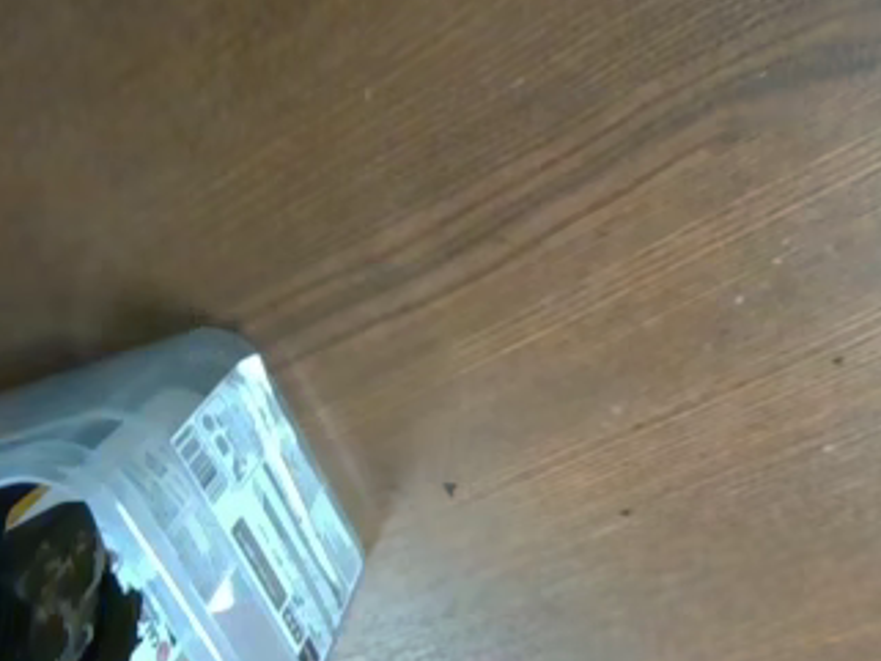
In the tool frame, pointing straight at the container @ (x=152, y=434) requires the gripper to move down.
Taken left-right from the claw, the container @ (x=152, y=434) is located 10 cm to the left.
